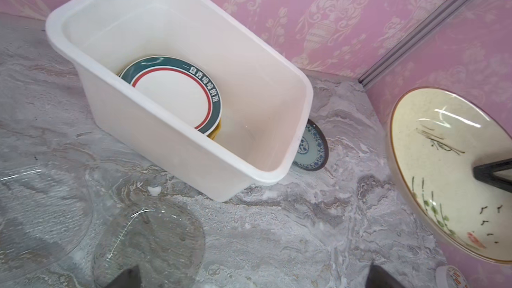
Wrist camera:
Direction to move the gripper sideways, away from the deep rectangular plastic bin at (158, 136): right.
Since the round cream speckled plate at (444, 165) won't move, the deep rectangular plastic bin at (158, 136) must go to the right in the image to meet it.
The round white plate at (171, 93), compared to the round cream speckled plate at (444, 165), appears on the left side in the image.
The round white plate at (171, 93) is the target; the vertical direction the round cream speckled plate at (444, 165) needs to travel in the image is up.
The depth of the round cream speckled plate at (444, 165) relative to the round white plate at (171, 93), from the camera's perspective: closer.
